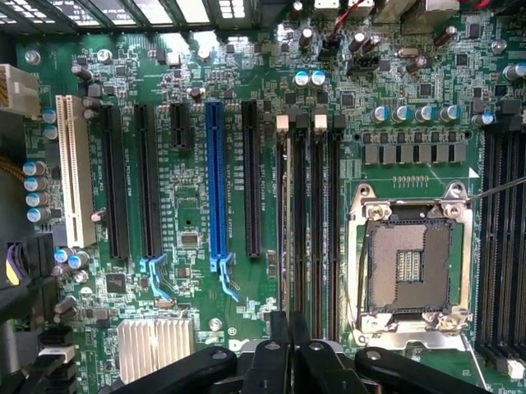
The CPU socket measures 0.078 m across.
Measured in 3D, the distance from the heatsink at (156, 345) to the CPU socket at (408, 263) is 0.164 m.
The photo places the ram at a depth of 0.197 m.
